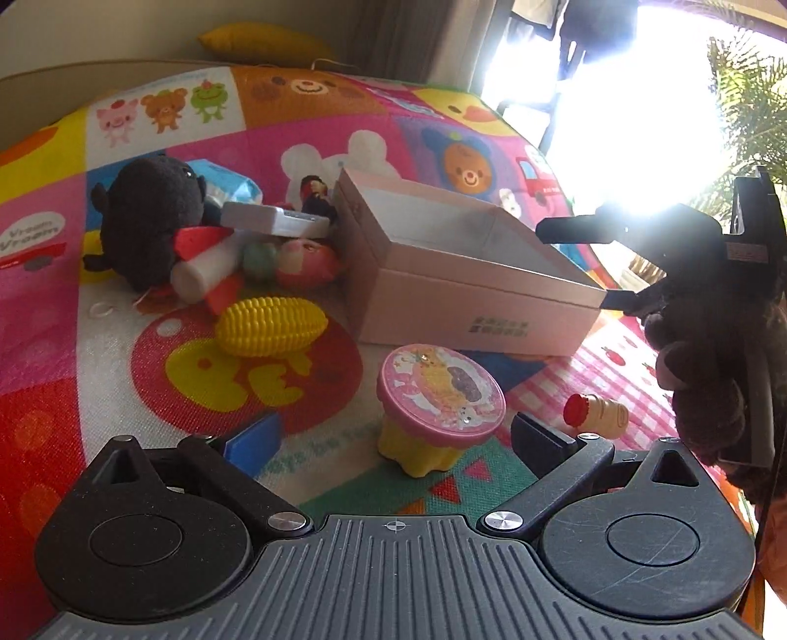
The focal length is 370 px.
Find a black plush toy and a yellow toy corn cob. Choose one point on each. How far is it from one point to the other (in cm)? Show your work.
Black plush toy: pixel (148, 217), depth ≈ 17.2 cm
Yellow toy corn cob: pixel (271, 325), depth ≈ 17.9 cm
Offset in the image plane ≈ 10.2 cm
Depth offset = 17.9 - 17.2 = 0.7 cm
Total distance = √(offset in the image plane² + depth offset²) = √(10.2² + 0.7²) = 10.2 cm
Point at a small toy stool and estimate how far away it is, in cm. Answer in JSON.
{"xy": [440, 404], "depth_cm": 14.0}
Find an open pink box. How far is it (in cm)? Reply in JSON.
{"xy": [443, 281], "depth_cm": 21.6}
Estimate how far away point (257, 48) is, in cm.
71.3
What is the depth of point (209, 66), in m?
0.71
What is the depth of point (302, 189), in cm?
33.3
